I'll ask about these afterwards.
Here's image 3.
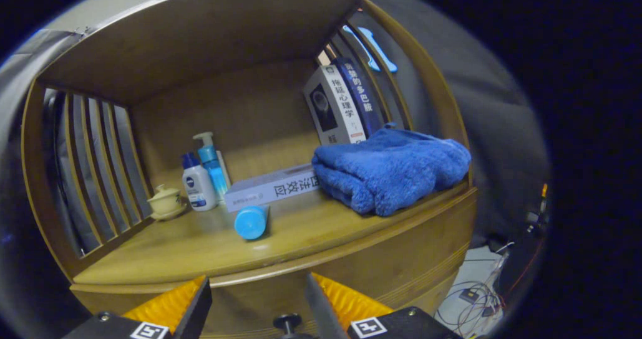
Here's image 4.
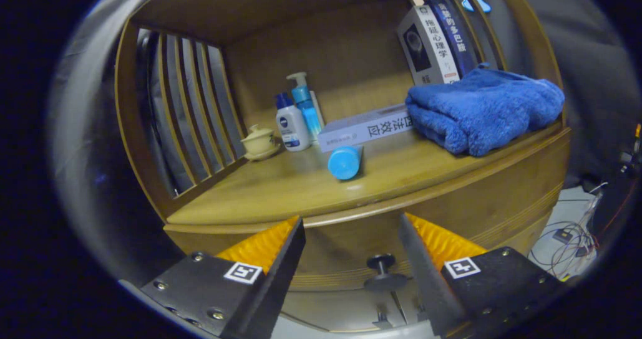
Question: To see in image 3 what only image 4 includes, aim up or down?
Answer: down

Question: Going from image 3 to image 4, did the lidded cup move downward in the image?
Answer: no

